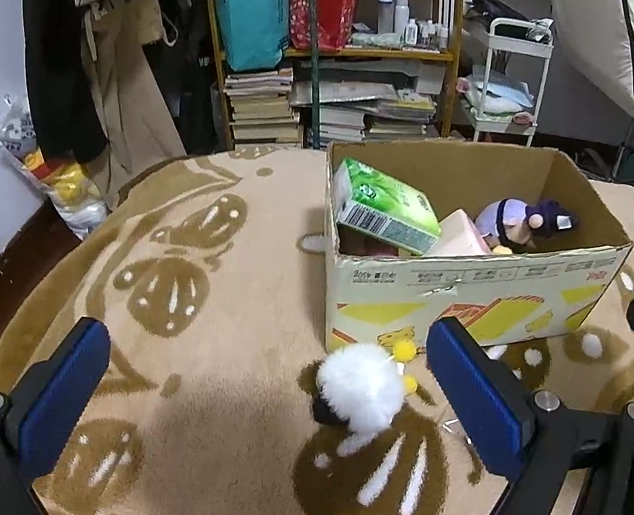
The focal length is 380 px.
Operator: Camera-to-pixel (222, 254) range in centimetres? Return JSON.
Robot: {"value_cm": 38.1}
Operator: the depth at pixel (352, 240) in centimetres? Return JSON.
Robot: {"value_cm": 27.0}
Operator: How much more remote from the camera is pixel (40, 349) than pixel (456, 244) in centimetres? Return JSON.
Robot: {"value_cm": 5.9}
